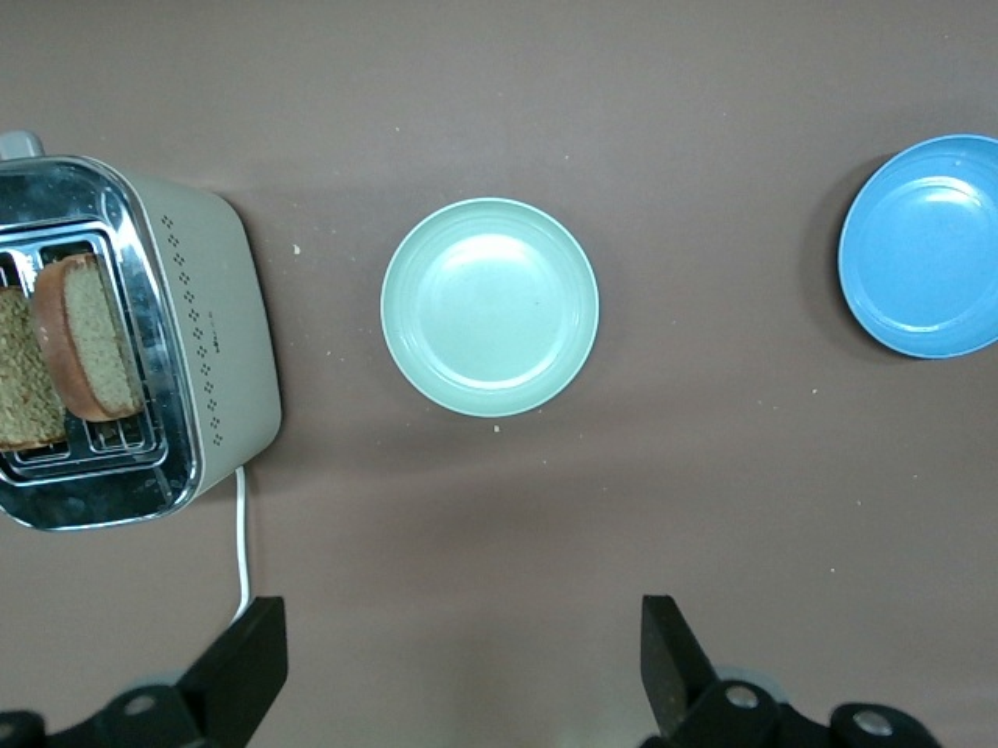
How far is the plate at 490,296 in front of your fingers, counting only the direction they point?
A) 65 centimeters
B) 41 centimeters
C) 17 centimeters
D) 26 centimeters
Answer: B) 41 centimeters
Estimate the distance from the camera to the toaster at 167,242.
A) 134 centimeters
B) 74 centimeters
C) 41 centimeters
D) 242 centimeters
Answer: C) 41 centimeters
Q: how far are the fingertips from the slice at 78,326?
A) 12 centimeters
B) 20 centimeters
C) 54 centimeters
D) 33 centimeters
Answer: D) 33 centimeters
